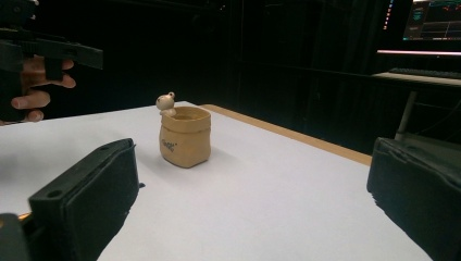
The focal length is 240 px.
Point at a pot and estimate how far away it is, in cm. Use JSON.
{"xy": [185, 135], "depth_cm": 34.0}
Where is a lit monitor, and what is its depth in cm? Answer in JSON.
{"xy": [432, 19], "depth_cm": 123.9}
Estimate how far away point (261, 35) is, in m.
1.582
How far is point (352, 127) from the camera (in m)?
1.712
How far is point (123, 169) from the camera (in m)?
0.078
